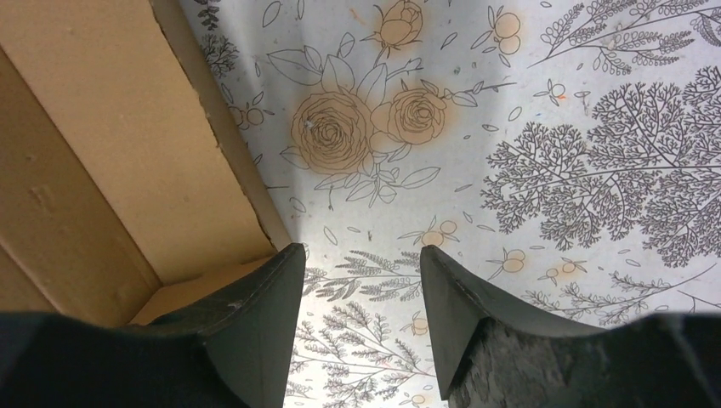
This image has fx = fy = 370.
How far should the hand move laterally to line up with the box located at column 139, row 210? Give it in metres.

0.125 m left

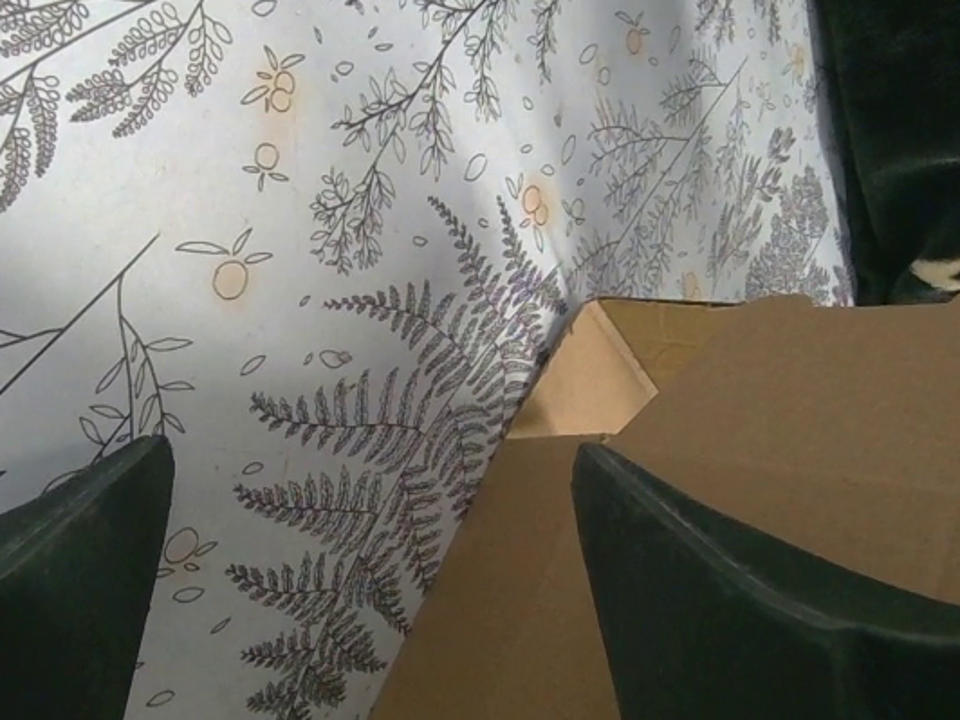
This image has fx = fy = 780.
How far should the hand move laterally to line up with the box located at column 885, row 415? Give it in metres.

0.091 m right

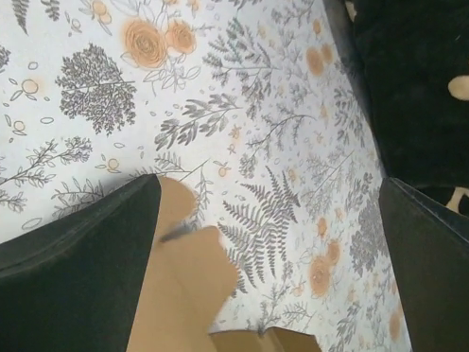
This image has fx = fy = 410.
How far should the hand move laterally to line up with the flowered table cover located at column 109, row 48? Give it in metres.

0.121 m left

